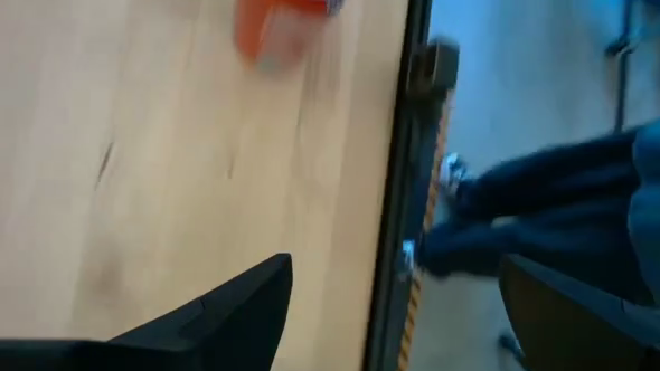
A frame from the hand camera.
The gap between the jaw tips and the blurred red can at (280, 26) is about 20.2 cm.
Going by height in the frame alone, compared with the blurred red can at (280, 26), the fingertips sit lower.
